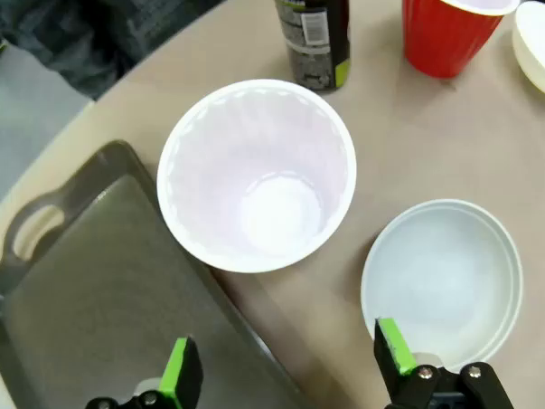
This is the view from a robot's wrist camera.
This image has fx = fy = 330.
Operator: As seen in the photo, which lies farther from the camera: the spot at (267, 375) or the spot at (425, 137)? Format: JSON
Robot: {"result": "spot at (425, 137)"}
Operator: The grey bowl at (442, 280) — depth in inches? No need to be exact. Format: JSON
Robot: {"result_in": 9}
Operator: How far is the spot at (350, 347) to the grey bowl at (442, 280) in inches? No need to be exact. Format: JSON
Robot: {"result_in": 4}
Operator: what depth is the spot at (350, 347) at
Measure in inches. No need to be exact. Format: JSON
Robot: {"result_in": 9}
